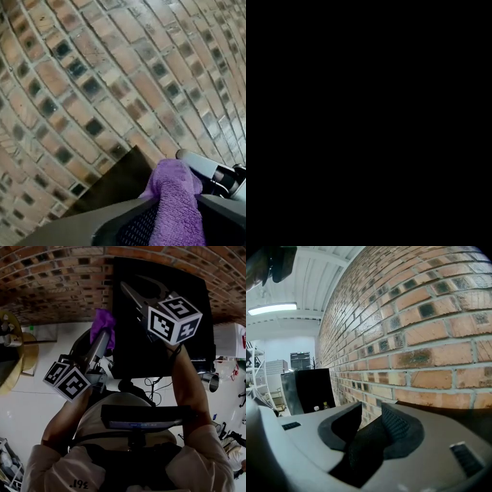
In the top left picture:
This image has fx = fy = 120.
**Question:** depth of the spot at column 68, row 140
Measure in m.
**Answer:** 0.361 meters

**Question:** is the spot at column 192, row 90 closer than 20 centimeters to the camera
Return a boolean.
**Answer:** False

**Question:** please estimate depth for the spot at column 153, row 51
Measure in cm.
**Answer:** 33.1 centimeters

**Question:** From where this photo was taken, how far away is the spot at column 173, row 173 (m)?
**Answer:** 0.096 meters

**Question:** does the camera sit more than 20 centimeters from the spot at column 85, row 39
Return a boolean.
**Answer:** True

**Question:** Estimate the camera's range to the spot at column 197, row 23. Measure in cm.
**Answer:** 31.4 centimeters

